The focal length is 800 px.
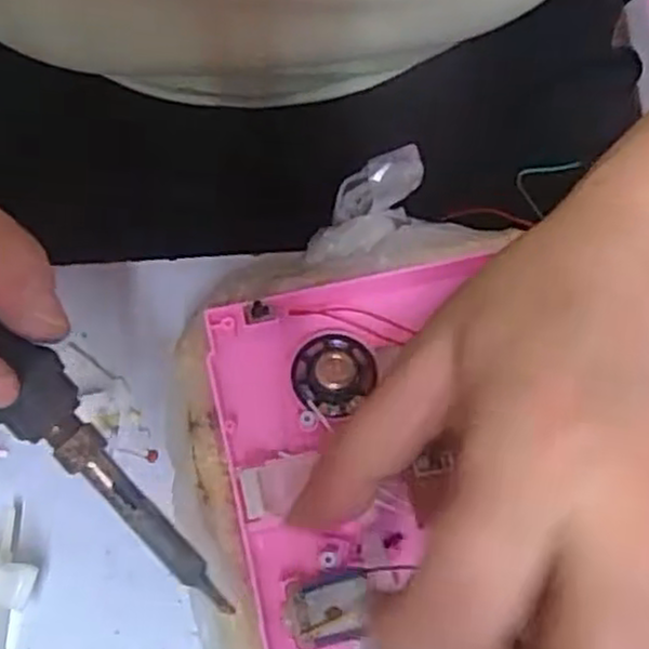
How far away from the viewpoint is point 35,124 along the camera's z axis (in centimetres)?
46.7

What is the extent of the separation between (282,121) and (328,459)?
322mm

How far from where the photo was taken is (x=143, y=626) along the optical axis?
0.269 meters

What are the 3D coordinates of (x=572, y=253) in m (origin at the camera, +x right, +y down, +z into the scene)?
(0.060, -0.017, 0.198)

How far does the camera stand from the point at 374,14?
0.868 ft

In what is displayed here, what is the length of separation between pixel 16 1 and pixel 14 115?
22.4cm

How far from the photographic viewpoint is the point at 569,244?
0.663ft

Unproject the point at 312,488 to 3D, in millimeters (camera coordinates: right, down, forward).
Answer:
(-4, 45, 213)

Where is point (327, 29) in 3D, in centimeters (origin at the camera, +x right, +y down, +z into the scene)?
(0.0, -9.8, 27.2)

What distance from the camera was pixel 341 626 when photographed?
225 millimetres

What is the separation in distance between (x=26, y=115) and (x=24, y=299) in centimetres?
31.3

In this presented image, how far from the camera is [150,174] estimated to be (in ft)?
1.585

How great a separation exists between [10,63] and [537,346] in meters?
0.394

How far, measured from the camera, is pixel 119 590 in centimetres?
27.3

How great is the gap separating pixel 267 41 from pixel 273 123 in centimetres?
21.7

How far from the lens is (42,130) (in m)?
0.468

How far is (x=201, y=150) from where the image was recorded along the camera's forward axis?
0.488 metres

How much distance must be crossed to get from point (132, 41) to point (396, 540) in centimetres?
18.6
